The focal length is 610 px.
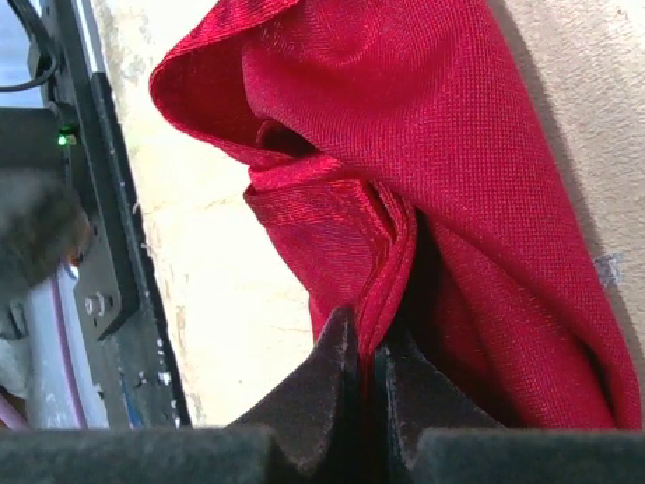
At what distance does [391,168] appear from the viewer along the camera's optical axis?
10.3 centimetres

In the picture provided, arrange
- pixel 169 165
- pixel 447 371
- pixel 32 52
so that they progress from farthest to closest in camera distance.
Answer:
1. pixel 32 52
2. pixel 169 165
3. pixel 447 371

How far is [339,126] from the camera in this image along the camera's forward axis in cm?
10.8

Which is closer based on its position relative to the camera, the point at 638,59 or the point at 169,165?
the point at 638,59

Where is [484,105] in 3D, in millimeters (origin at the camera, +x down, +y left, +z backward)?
(-22, -27, -99)

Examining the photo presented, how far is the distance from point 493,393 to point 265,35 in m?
0.082

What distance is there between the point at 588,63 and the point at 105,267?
0.919 feet

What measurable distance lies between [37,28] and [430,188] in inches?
12.97

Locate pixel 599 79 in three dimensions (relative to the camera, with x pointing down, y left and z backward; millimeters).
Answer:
(-28, -48, -101)

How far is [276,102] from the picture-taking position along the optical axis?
11.7cm

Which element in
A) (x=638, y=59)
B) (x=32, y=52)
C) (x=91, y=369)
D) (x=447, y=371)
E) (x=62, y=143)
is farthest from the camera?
(x=91, y=369)

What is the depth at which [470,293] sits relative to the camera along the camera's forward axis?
4.30 inches

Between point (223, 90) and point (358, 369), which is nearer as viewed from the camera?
point (358, 369)

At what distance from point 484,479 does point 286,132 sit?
0.114 m

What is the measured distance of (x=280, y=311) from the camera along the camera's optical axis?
0.203 m

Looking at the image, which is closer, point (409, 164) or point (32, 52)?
point (409, 164)

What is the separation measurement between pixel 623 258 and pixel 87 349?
0.370 metres

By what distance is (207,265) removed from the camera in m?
0.250

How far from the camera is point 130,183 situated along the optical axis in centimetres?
31.8

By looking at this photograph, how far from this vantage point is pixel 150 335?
30.9cm

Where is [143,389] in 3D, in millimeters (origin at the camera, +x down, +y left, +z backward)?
(78, 94, -327)

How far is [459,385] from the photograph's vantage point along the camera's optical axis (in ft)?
0.397
